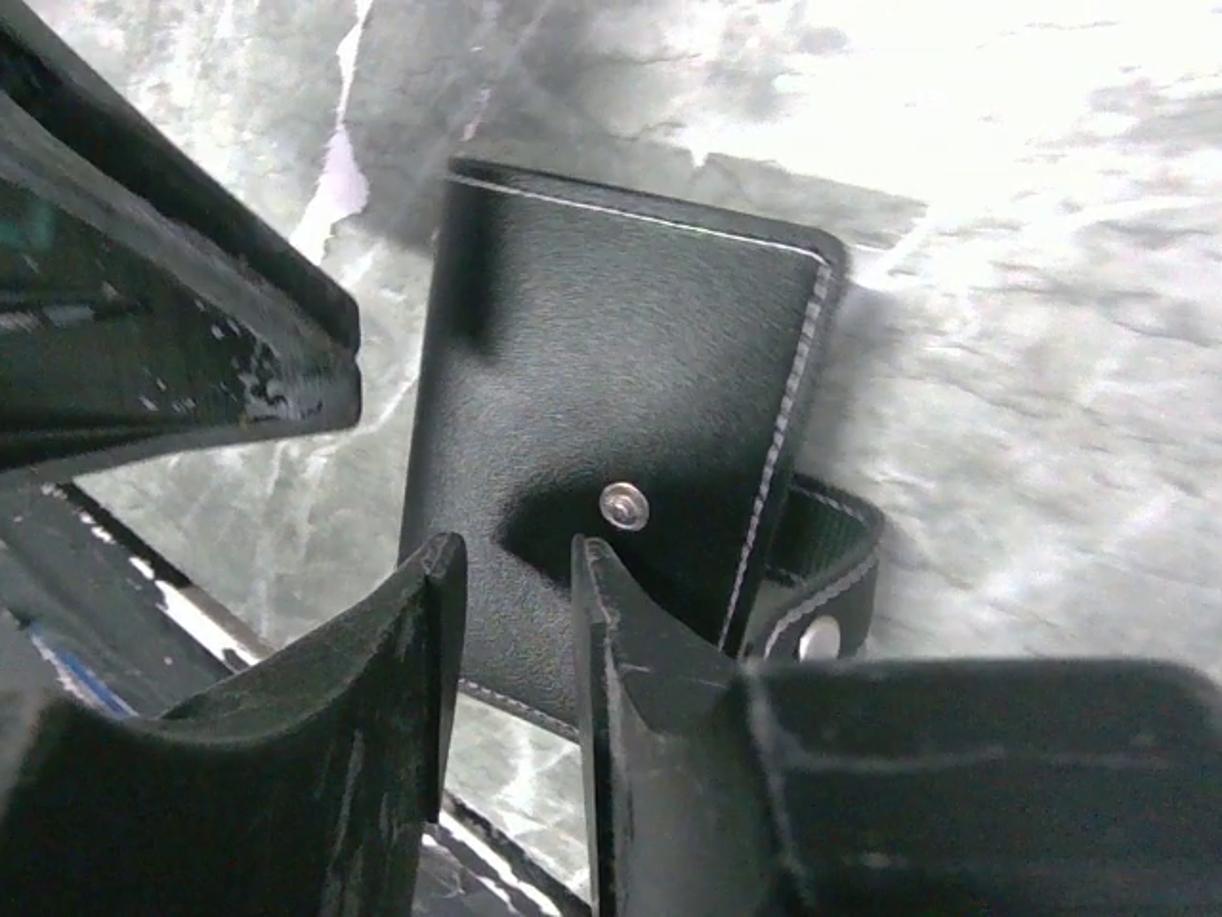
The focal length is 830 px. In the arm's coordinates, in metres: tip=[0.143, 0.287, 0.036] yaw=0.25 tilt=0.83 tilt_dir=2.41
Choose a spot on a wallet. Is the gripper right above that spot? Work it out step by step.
Wallet: pixel (632, 310)
Going straight down, the gripper lands at: (546, 543)
Offset right in the picture ≈ 0.016 m
Offset up in the picture ≈ 0.043 m
Picture right, in the arm's axes = (cos(yaw), sin(yaw)) = (cos(0.25), sin(0.25)) = (0.969, 0.247)
Picture up, in the arm's axes = (-sin(yaw), cos(yaw)) = (-0.247, 0.969)
Move = offset right × picture right + offset up × picture up = 0.016 × (0.969, 0.247) + 0.043 × (-0.247, 0.969) = (0.005, 0.046) m
Goal = tip + move = (0.143, 0.287) + (0.005, 0.046) = (0.148, 0.333) m
Distance to move = √(0.005² + 0.046²) = 0.046 m
Lined up (within 0.02 m)? 0.046 ≥ 0.02, so no
